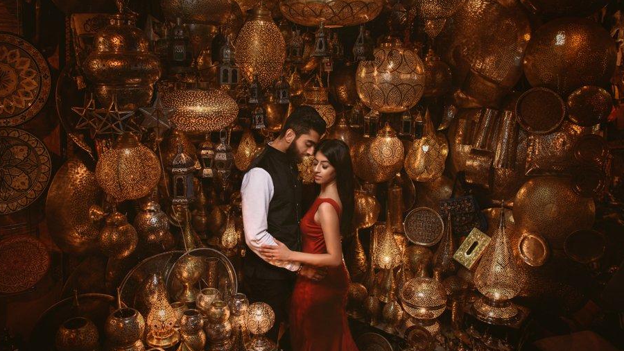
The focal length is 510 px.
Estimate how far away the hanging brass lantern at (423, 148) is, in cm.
231.1
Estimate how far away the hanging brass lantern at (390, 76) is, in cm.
195.1
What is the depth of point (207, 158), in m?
1.845
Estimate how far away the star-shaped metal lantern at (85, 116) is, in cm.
160.0
